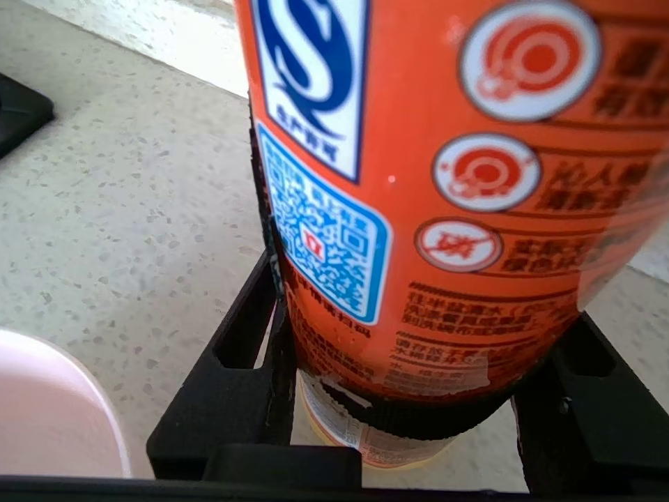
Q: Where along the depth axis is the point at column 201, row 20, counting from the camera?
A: about 8.7 in
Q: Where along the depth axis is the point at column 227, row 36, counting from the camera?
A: about 8.6 in
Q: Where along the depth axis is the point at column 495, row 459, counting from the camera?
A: about 5.6 in
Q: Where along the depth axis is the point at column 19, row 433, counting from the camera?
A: about 5.7 in
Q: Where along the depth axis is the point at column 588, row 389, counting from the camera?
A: about 3.2 in
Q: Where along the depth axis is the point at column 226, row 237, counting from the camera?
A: about 7.6 in
